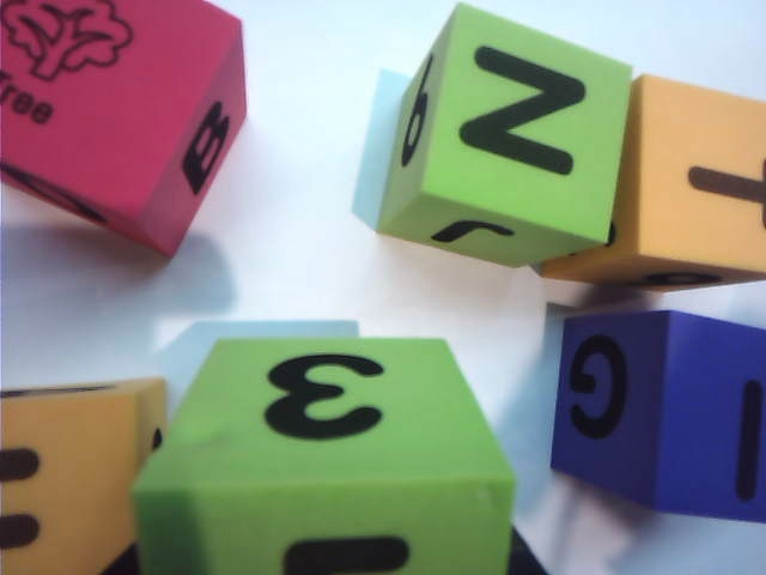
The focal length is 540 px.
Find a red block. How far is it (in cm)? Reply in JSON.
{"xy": [123, 92], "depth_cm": 11.2}
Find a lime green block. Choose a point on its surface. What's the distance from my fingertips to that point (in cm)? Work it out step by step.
Where the fingertips would meet: pixel (340, 506), depth: about 9.5 cm
Lime green block: pixel (315, 455), depth: about 7.5 cm
Forward = object depth - fingertip depth = 7.5 - 9.5 = -2.0 cm
Right of the fingertips: about -0.2 cm
Down from the fingertips: about -1.5 cm
Straight-line distance = sqrt(forward^2 + right^2 + down^2) = sqrt((-2.0)^2 + (-0.2)^2 + (-1.5)^2) = 2.5 cm
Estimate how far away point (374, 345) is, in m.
0.115
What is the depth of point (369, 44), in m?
0.181
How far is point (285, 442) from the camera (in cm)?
7.8
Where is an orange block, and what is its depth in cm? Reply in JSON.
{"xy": [78, 442], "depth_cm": 10.5}
